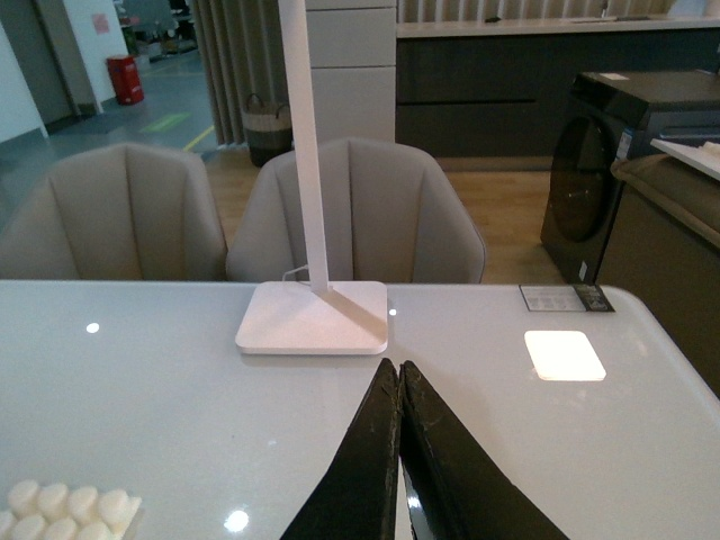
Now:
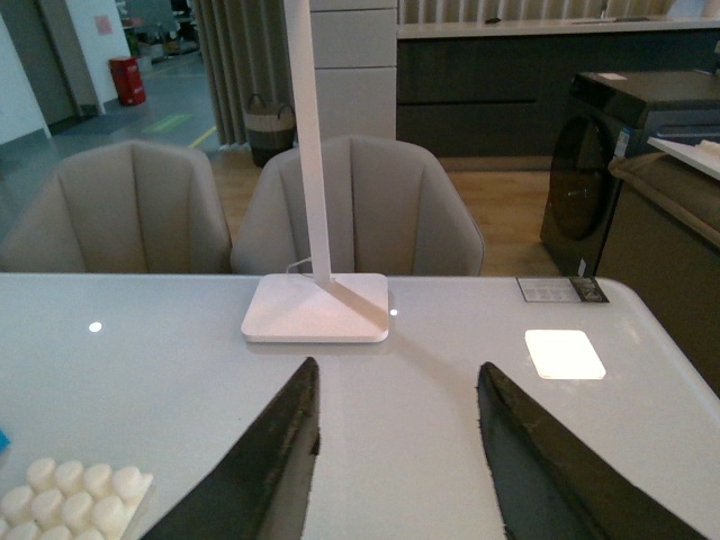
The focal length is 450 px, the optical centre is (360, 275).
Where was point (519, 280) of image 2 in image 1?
[522, 288]
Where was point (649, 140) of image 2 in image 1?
[652, 141]
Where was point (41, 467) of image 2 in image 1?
[23, 490]
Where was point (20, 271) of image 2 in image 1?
[11, 278]
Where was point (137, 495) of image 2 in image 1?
[124, 520]
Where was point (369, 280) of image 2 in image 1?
[368, 288]
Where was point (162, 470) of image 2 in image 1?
[152, 493]
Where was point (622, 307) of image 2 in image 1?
[629, 317]
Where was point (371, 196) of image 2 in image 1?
[370, 200]
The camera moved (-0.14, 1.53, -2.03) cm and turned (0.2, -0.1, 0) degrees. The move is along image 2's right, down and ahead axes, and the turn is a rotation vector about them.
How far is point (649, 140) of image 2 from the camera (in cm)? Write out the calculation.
In image 1: (652, 141)
Lens distortion: small
Corrected for the turn = (652, 141) rotated by (-0.2, 0.1, 0) degrees = (653, 143)
Parallax in x = 653 - 649 = 4 px, too small to triangulate
Estimated depth: about 155.2 cm
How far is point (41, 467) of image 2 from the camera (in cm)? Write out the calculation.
In image 1: (23, 490)
Lens distortion: small
Corrected for the turn = (23, 490) rotated by (-0.2, 0.1, 0) degrees = (24, 492)
Parallax in y = 492 - 467 = 25 px
Pixels from centre = 492 - 275 = 217 px
Depth = (focal length * move down - pixels from centre * move ahead) / parallax = (450 * 1.53 - 217 * (-2.03)) / 25 = (688.5 - (-440.51)) / 25 = 1129.01 / 25 = 45.2 cm
